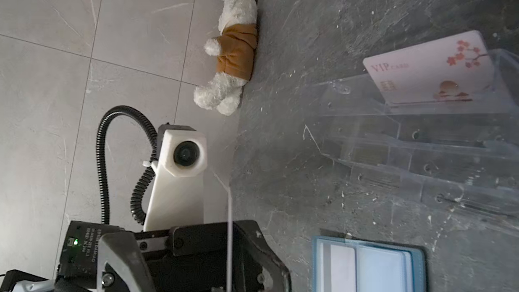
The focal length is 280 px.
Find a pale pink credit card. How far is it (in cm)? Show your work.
Position in the image: (443, 69)
Opposite edges: (379, 89), (491, 60)
Apparent size = sqrt((491 - 379)^2 + (89 - 60)^2) = 116 px
Actual size: about 7.9 cm
Distance from the camera = focal length * actual size / apparent size = 280 * 7.9 / 116 = 19.1 cm
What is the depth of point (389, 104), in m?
0.245
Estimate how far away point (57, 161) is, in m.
0.758
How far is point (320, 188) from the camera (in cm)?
43.3
